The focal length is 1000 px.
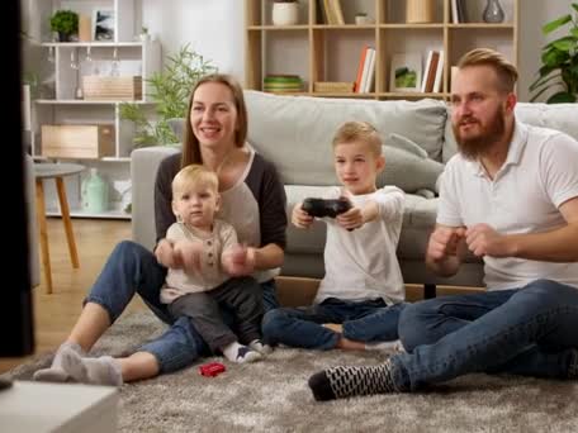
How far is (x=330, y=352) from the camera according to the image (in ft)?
9.27

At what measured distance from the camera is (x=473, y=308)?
2551mm

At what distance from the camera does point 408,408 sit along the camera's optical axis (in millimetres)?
2277

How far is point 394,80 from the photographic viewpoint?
6145mm

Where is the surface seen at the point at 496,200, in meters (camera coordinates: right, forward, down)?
(0.52, 2.52, -0.04)

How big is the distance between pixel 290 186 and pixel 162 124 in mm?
2528

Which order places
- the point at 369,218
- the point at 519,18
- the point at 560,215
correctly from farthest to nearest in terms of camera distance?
the point at 519,18 > the point at 369,218 > the point at 560,215

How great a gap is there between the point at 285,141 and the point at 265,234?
102 centimetres

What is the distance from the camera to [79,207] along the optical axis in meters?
6.76

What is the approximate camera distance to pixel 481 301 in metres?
2.55

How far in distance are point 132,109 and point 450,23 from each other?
6.67ft

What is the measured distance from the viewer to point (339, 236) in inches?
118

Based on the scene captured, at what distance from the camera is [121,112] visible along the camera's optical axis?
6.38 meters

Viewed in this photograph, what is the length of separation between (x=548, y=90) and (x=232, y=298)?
371cm

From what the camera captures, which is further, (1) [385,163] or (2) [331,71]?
(2) [331,71]

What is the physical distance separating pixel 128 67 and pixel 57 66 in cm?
45

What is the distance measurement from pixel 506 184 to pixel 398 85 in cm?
371

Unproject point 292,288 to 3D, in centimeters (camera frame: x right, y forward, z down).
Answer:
(1, 396, 28)

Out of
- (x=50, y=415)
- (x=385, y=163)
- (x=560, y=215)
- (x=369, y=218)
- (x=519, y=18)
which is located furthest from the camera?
(x=519, y=18)

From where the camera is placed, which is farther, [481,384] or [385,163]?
[385,163]

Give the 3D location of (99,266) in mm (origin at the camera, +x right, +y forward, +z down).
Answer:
(-861, 4596, 228)

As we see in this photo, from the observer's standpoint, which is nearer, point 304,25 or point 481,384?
point 481,384

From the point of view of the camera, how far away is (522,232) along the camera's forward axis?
97.6 inches
